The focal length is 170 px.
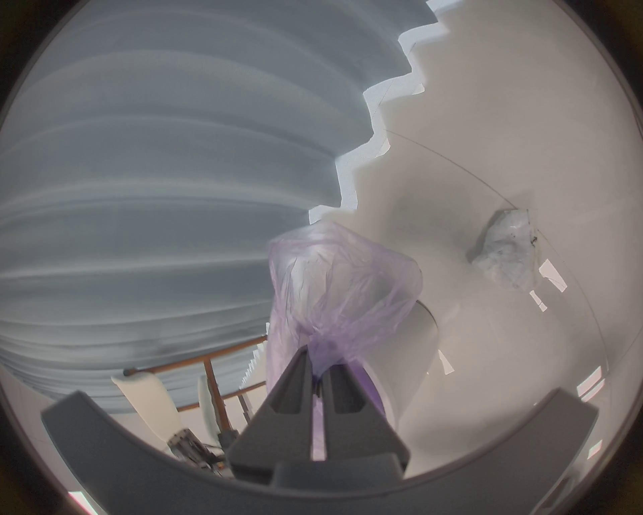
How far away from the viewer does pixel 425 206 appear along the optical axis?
0.309 meters

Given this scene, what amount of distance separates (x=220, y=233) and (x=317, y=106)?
0.343 metres

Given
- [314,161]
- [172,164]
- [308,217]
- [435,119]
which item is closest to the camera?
[172,164]

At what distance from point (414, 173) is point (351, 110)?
7.30 inches

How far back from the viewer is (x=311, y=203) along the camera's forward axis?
40.0cm

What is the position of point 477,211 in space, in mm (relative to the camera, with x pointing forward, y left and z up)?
(235, -274, 83)

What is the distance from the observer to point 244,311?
2.192ft

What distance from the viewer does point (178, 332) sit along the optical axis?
0.499 m

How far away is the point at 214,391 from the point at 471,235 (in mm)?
898

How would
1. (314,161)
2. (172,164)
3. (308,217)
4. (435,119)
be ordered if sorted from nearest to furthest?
(172,164), (435,119), (314,161), (308,217)

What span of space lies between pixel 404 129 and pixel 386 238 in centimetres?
25.5

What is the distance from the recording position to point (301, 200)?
1.243 feet

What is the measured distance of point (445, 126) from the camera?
0.245 m

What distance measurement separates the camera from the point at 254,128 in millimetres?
274

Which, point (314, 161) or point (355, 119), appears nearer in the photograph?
point (355, 119)

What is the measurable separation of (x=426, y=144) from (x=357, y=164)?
18.0 centimetres

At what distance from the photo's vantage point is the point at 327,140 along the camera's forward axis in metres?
0.363

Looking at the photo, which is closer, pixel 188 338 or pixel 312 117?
pixel 312 117

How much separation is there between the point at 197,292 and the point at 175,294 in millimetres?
66

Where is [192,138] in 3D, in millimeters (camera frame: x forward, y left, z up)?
(207, 209, 193)

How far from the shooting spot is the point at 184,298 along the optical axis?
42.7 centimetres

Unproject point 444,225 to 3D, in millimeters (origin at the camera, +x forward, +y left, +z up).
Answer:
(284, -235, 63)

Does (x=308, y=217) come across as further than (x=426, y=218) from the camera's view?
Yes
